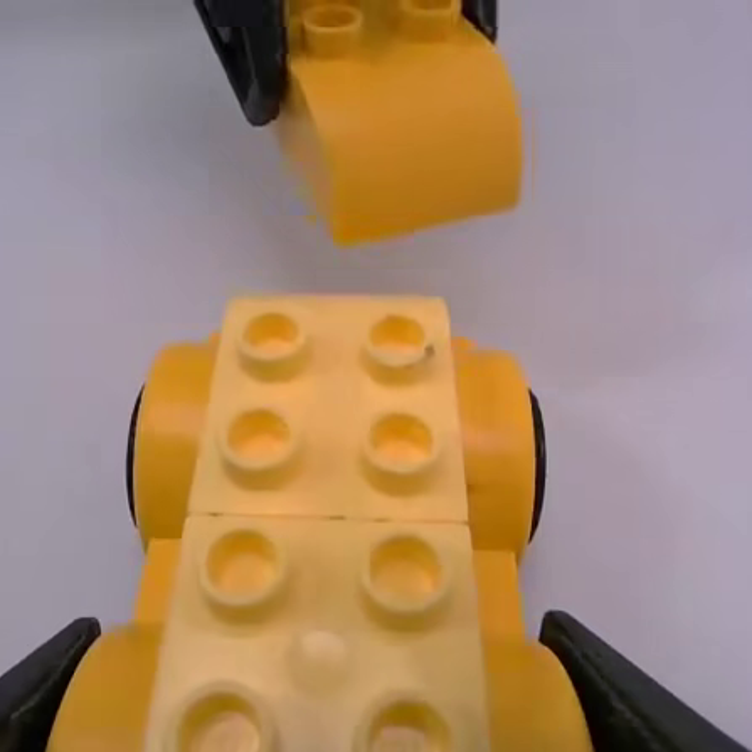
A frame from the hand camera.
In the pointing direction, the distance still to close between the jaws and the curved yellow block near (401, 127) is 3.6cm.
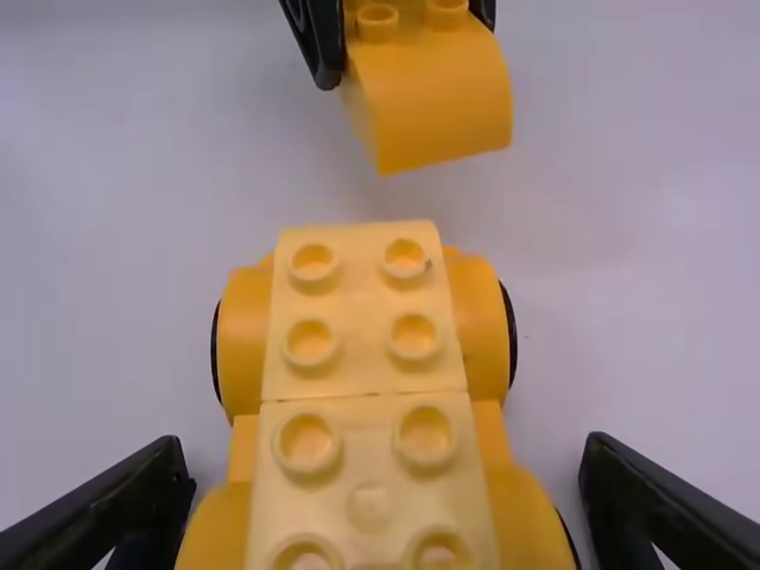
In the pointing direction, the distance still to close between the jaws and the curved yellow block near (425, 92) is 3.6cm.
